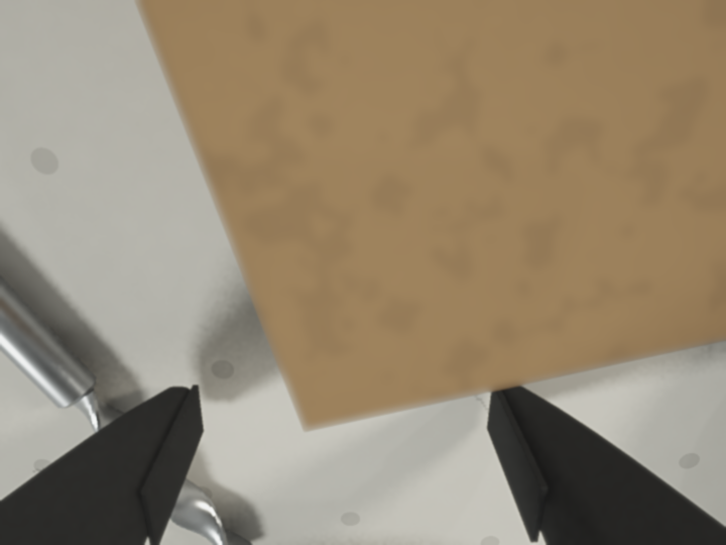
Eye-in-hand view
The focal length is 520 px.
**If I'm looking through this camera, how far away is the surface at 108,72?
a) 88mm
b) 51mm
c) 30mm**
a) 88mm

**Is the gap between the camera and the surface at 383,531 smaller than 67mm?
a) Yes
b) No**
b) No

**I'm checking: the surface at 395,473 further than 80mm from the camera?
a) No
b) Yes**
b) Yes

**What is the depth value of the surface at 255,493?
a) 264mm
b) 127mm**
b) 127mm

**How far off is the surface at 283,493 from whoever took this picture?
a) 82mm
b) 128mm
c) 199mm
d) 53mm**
b) 128mm

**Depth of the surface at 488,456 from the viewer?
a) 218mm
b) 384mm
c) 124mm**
c) 124mm

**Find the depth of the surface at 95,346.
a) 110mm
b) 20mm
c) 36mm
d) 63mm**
a) 110mm

